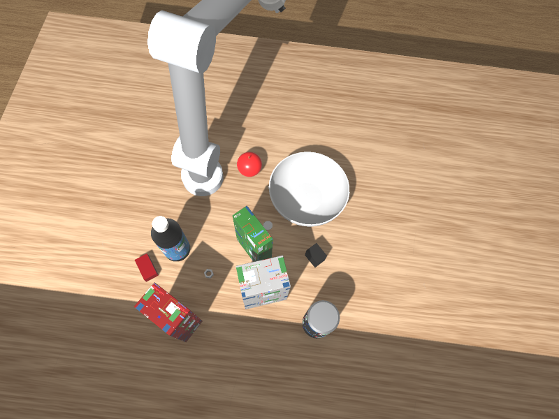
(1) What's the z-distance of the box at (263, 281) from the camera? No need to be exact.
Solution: About 0.81 m.
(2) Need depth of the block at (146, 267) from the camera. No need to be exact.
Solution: About 0.95 m.
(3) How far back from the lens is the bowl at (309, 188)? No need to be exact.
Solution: About 1.06 m.
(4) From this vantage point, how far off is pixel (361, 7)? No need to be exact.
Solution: About 2.21 m.
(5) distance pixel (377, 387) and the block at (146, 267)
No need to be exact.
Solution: About 0.58 m.
